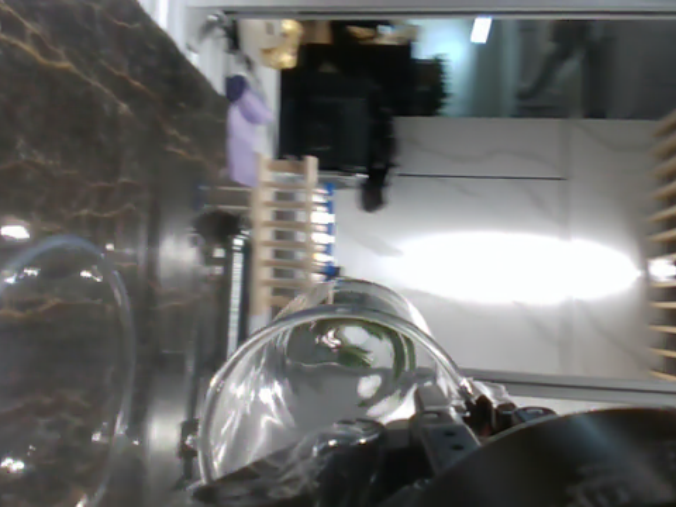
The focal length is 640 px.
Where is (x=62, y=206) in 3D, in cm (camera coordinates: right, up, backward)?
(-17.9, 3.1, -42.1)

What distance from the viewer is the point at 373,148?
11.888 feet

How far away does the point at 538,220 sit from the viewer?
399.2 centimetres

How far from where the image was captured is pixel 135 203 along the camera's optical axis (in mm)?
531

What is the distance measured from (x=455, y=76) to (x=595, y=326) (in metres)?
1.878

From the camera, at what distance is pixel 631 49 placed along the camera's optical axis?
4175 mm

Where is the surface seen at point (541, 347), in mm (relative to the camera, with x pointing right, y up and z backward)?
(1250, -575, -3898)

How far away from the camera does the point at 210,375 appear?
74.7 centimetres

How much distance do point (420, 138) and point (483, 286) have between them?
41.28 inches

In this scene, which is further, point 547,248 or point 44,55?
point 547,248

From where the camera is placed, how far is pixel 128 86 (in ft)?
1.680

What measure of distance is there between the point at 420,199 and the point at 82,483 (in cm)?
375.1

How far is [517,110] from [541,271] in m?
1.115

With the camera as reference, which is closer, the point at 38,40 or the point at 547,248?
the point at 38,40

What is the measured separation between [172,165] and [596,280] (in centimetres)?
373.4

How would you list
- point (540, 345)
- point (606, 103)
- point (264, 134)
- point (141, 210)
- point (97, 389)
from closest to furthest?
point (97, 389), point (141, 210), point (264, 134), point (540, 345), point (606, 103)

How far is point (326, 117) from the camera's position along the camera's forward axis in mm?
3341

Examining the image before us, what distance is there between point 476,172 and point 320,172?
1.185 metres

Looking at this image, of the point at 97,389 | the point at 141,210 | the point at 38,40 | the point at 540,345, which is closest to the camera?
the point at 38,40

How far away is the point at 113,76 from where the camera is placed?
48.4 centimetres

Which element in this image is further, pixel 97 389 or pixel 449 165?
pixel 449 165

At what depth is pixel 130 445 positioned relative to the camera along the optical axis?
535 millimetres

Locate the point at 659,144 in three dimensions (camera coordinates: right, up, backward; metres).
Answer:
(1.976, 0.670, -3.904)
